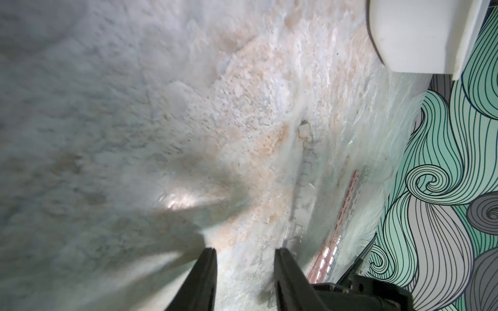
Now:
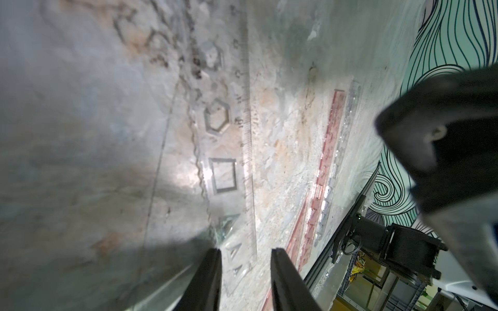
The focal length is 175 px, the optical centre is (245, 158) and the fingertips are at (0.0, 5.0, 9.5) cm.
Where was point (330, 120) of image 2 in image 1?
[350, 187]
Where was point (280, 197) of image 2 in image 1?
[318, 228]
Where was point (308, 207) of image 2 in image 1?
[327, 245]
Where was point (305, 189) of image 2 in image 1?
[329, 229]
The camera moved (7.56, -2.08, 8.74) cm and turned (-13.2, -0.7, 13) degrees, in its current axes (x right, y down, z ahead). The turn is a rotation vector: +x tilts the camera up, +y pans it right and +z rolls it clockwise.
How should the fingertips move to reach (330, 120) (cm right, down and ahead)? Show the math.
In image 1: (350, 187)
Lens distortion: small
Without the rotation = (350, 187) rotated by (13.2, 0.7, -13) degrees = (353, 122)
Parallax in x = 353 − 330 = 23 px
Pixels from centre = 353 − 245 = 108 px
Depth = (focal length × move right − pixels from centre × move ahead) ÷ parallax = (175 × 7.56 − 108 × 8.74) ÷ 23 = (1323 − 943.92) ÷ 23 = 379.08 ÷ 23 = 16.5 cm
Right of the camera ≈ 8.0 cm
Down from the camera ≈ -3.3 cm
Offset = (right, down, depth) − fingertips = (8.0, -3.3, 16.5) − (0.0, 5.0, 9.5) = (8.0, -8.3, 7.0) cm
Between the fingers? no
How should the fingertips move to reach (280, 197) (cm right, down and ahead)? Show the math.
In image 1: (318, 228)
Lens distortion: small
Without the rotation = (318, 228) rotated by (13.2, 0.7, -13) degrees = (326, 168)
Parallax in x = 326 − 280 = 46 px
Pixels from centre = 326 − 245 = 81 px
Depth = (focal length × move right − pixels from centre × move ahead) ÷ parallax = (175 × 7.56 − 81 × 8.74) ÷ 46 = (1323 − 707.94) ÷ 46 = 615.06 ÷ 46 = 13.4 cm
Right of the camera ≈ 2.7 cm
Down from the camera ≈ 2.8 cm
Offset = (right, down, depth) − fingertips = (2.7, 2.8, 13.4) − (0.0, 5.0, 9.5) = (2.7, -2.2, 3.9) cm
Between the fingers? no
